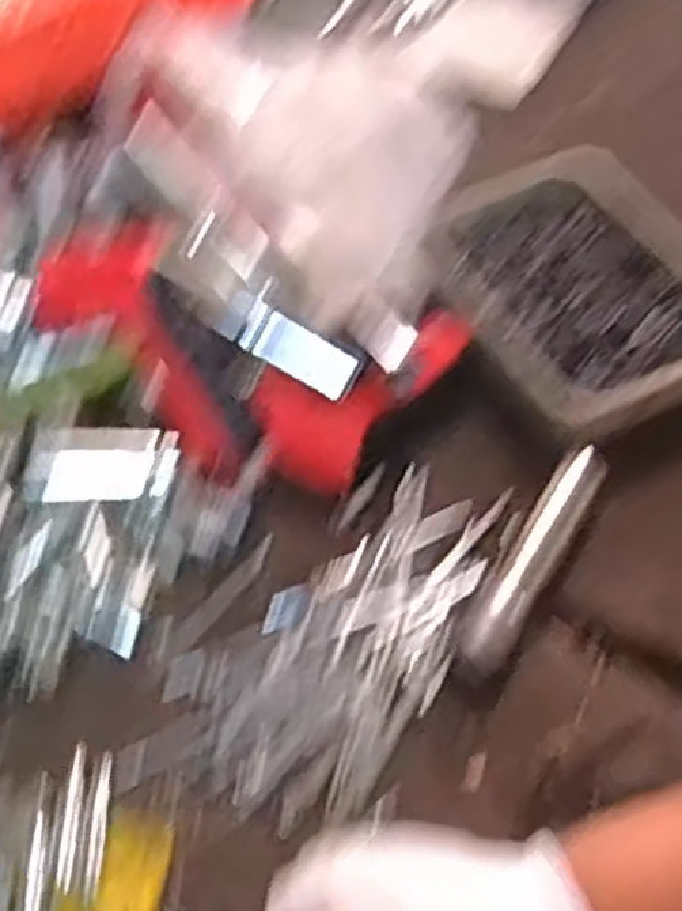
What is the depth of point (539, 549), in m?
0.467
